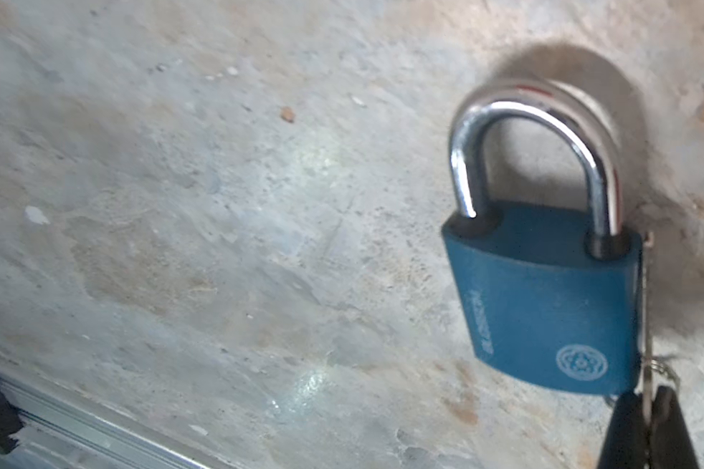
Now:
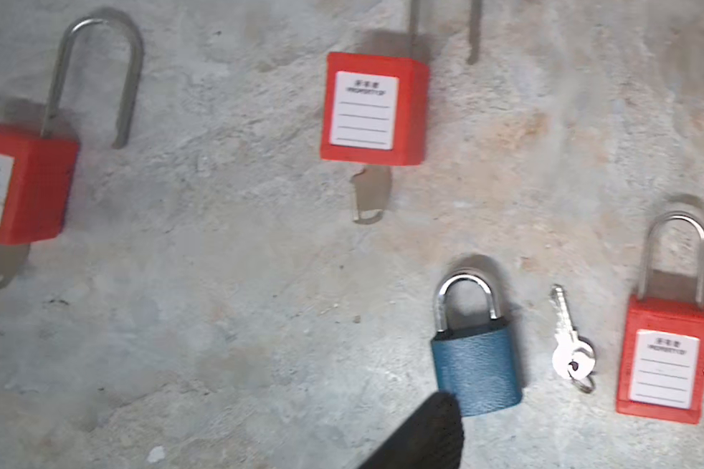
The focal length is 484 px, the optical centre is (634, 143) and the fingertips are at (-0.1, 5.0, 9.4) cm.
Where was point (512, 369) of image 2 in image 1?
[625, 342]
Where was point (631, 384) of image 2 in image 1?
out of view
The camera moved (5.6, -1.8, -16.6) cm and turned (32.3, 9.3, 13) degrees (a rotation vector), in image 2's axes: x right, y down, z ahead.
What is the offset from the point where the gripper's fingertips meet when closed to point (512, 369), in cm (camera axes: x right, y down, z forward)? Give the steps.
Match in image 1: (625, 342)
Lens distortion: small
Without the rotation = (625, 342) rotated by (-32.3, -9.3, -13) degrees = (632, 835)
Shift in y = 835 - 369 = 466 px
Pixels from centre = 835 - 143 = 692 px
Depth = (focal length × move down - pixels from centre × move ahead) / shift = (484 × (-1.8) - 692 × (-16.6)) / 466 = (-871.2 - (-11487.2)) / 466 = 10616 / 466 = 22.8 cm
Right of the camera ≈ -5.7 cm
Down from the camera ≈ 9.8 cm
Offset = (right, down, depth) - fingertips = (-5.7, 9.8, 22.8) - (-0.1, 5.0, 9.4) = (-5.6, 4.8, 13.4) cm
If I closed now, would that point be between the fingertips? no
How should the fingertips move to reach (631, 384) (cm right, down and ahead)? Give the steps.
Match in image 1: out of view, so can't triangulate
Depth ≈ 21.6 cm
Right of the camera ≈ -0.1 cm
Down from the camera ≈ 10.0 cm
Offset = (right, down, depth) - fingertips = (-0.1, 10.0, 21.6) - (-0.1, 5.0, 9.4) = (0.0, 5.0, 12.2) cm
If I closed now, would that point be between the fingertips? no
